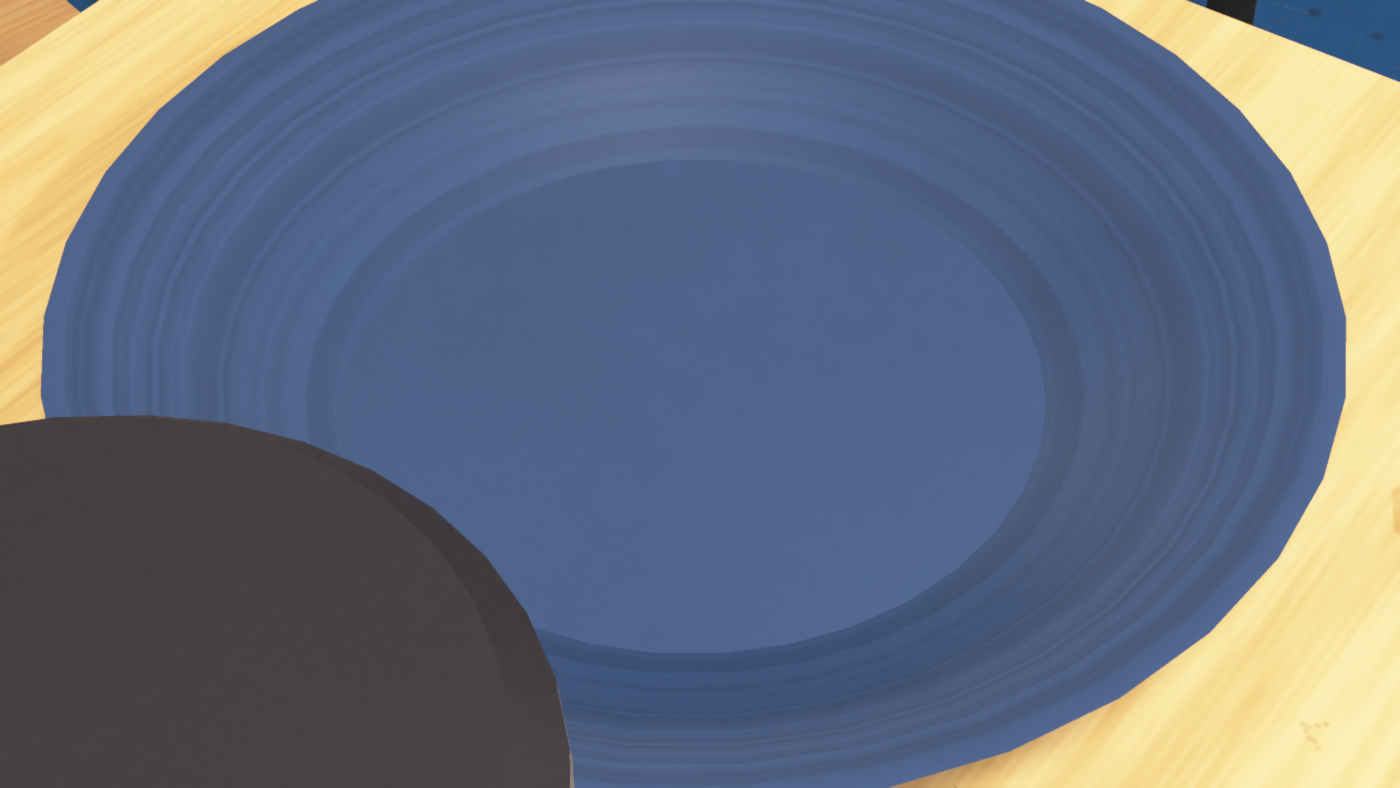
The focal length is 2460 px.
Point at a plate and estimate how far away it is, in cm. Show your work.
Position in the image: (750, 346)
Edges: (40, 393), (1345, 393)
Size in pixels = 1345 - 40 = 1305 px
True size ≈ 16.6 cm
Depth = focal length × true size / size in pixels = 2460 × 16.6 / 1305 = 31.3 cm
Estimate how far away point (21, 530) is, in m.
0.180
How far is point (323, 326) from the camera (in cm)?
34.6
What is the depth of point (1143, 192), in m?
0.351
